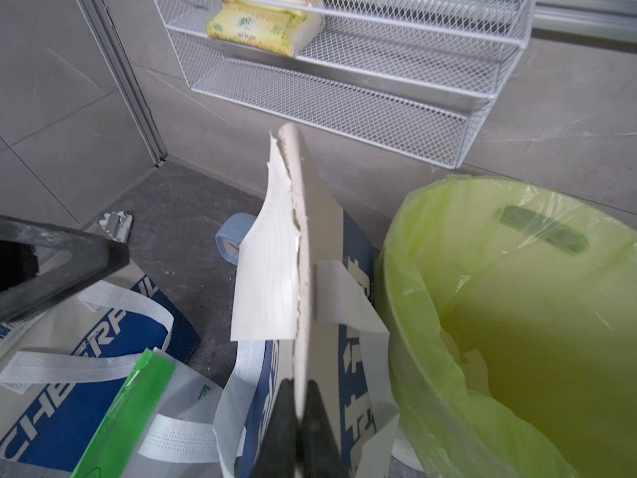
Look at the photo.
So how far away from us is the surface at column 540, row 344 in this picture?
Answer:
32.6 cm.
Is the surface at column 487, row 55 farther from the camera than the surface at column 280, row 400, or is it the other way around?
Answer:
The surface at column 487, row 55.
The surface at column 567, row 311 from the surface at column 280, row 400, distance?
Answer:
35.9 cm.
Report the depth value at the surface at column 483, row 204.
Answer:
29.9 cm.
